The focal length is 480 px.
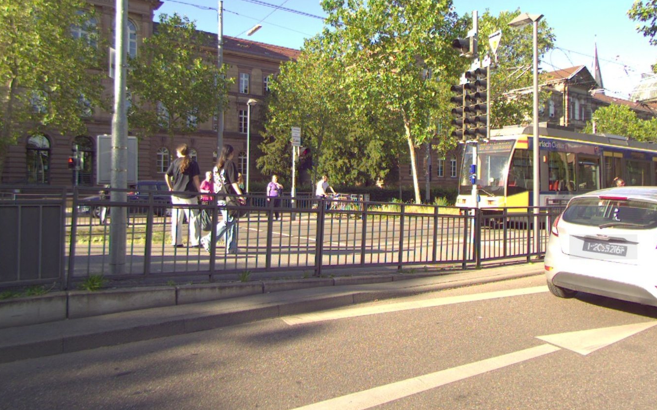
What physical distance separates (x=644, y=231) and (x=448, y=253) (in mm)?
3970

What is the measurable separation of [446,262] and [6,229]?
607 cm

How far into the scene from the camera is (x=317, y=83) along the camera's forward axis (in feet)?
101

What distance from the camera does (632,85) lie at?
22100 millimetres

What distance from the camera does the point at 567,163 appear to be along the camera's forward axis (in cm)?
1659

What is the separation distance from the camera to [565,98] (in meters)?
70.1

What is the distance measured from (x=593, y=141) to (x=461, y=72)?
9021 mm

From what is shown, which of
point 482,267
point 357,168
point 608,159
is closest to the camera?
point 482,267

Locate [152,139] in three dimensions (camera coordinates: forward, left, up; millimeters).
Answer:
(50195, 18508, 6677)

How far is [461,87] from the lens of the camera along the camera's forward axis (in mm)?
11663

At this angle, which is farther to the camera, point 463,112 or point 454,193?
point 454,193

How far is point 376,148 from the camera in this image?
152 feet

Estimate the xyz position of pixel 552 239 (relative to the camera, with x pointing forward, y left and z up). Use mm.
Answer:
(5908, -2713, -401)

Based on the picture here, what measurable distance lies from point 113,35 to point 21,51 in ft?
65.8

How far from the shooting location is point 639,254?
16.7 ft

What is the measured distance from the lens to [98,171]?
16.5ft

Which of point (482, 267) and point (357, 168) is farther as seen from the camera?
point (357, 168)

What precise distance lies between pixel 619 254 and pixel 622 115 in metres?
69.1

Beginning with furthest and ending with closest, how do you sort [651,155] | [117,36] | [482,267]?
[651,155], [482,267], [117,36]

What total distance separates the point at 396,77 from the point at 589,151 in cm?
873

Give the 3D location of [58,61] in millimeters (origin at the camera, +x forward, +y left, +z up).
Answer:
(21022, 12057, 6162)

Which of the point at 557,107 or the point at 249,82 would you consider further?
the point at 557,107

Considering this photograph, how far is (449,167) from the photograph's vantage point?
53.0 feet
